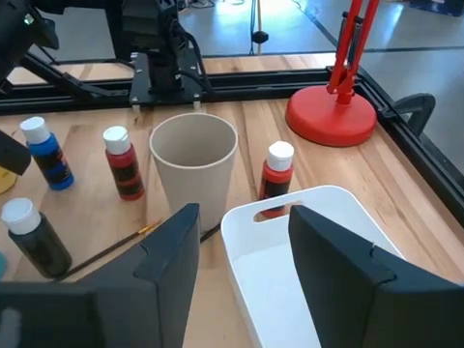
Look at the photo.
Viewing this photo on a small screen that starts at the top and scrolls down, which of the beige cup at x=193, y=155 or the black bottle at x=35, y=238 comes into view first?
the beige cup
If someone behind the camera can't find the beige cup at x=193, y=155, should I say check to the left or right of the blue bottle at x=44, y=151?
right
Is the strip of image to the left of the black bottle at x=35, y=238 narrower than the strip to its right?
yes
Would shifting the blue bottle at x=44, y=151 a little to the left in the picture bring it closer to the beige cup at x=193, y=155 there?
no
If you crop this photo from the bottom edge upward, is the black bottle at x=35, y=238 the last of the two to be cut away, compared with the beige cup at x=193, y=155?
no
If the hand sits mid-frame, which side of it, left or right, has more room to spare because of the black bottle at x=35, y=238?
right
